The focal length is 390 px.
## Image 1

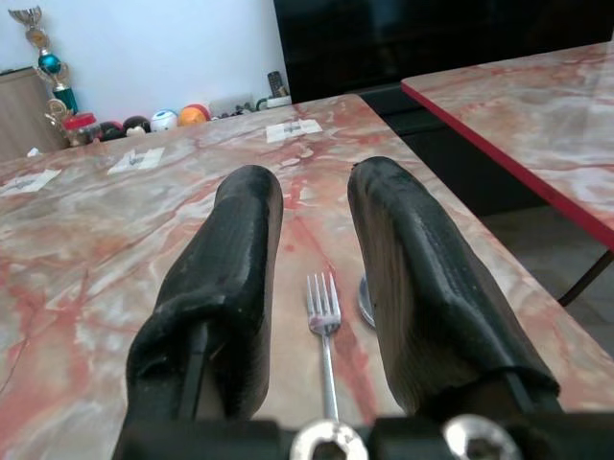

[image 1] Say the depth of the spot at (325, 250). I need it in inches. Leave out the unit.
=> 13.1
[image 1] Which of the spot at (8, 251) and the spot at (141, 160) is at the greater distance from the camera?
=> spot at (141, 160)
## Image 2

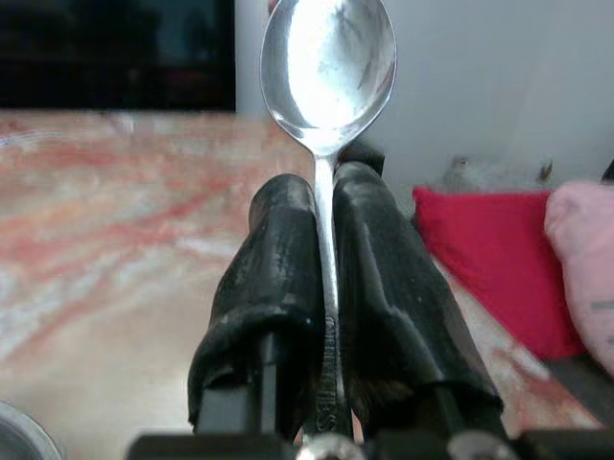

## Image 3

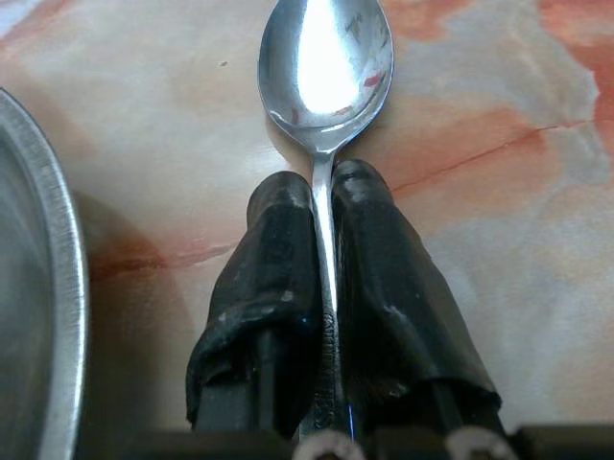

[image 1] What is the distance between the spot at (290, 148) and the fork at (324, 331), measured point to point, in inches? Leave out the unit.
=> 15.7
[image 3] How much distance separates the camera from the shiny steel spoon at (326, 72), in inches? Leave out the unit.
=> 4.8
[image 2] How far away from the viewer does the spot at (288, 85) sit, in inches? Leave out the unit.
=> 4.5
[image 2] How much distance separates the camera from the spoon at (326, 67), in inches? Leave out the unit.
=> 4.4
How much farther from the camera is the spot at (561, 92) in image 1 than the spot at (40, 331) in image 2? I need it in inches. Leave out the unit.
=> 13.5
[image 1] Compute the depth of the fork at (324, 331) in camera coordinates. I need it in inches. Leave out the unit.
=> 10.2
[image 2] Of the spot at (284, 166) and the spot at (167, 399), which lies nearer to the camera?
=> spot at (167, 399)
